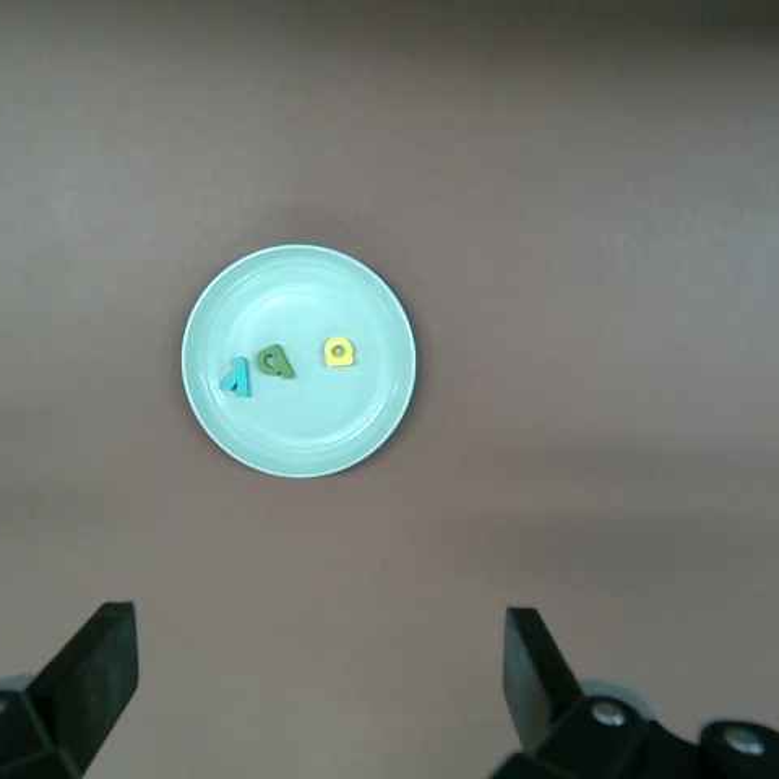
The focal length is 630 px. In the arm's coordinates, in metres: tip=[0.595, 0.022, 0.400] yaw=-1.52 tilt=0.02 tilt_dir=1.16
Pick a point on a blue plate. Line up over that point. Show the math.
Blue plate: pixel (292, 299)
Spot straight below the gripper: (358, 411)
Offset right in the image ~ -0.055 m
Offset up in the image ~ 0.098 m
Image right, in the arm's axes = (cos(yaw), sin(yaw)) = (cos(-1.52), sin(-1.52)) = (0.051, -0.999)
Image up, in the arm's axes = (-sin(yaw), cos(yaw)) = (0.999, 0.051)
Move = offset right * image right + offset up * image up = -0.055 * (0.051, -0.999) + 0.098 * (0.999, 0.051) = (0.095, 0.060) m
Target = tip + move = (0.595, 0.022) + (0.095, 0.060) = (0.690, 0.082) m
Length of the move = sqrt(0.095**2 + 0.060**2) = 0.112 m
Lined up before moving (within 0.02 m)? 0.112 >= 0.02, so no
